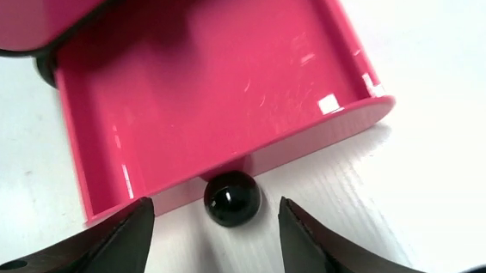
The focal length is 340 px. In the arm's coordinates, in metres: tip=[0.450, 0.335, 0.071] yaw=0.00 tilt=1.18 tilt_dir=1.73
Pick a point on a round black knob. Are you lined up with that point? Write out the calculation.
Round black knob: pixel (231, 198)
Spot straight below the gripper: (233, 212)
Offset right in the picture: about 0.001 m
Offset up in the picture: about 0.007 m
Picture right, in the arm's axes = (cos(yaw), sin(yaw)) = (cos(0.00), sin(0.00)) = (1.000, 0.000)
Picture up, in the arm's axes = (-sin(yaw), cos(yaw)) = (0.000, 1.000)
Move = offset right * picture right + offset up * picture up = 0.001 * (1.000, 0.000) + 0.007 * (0.000, 1.000) = (0.001, 0.007) m
Target = tip + move = (0.450, 0.335) + (0.001, 0.007) = (0.451, 0.342) m
Distance to move = sqrt(0.001^2 + 0.007^2) = 0.007 m
Lined up (within 0.02 m)? 0.007 < 0.02, so yes
